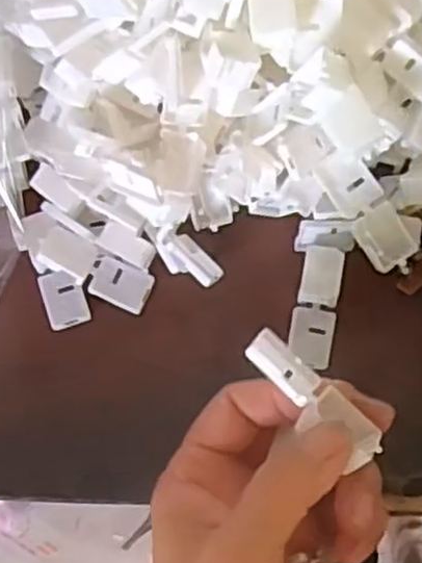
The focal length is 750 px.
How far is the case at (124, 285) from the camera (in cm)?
35.5
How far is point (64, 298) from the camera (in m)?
0.353
